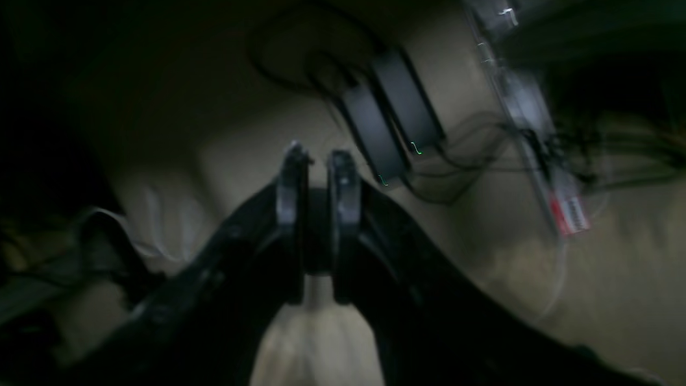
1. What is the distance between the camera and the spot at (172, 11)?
17.1 inches
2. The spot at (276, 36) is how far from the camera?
16.7 inches
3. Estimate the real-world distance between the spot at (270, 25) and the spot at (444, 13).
7.8 inches
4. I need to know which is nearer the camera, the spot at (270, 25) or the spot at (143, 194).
the spot at (270, 25)
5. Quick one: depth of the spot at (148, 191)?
19.7 inches
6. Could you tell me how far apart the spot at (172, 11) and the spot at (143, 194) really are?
10.0 inches
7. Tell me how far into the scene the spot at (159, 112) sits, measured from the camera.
18.5 inches
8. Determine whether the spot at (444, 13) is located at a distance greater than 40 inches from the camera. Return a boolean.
false
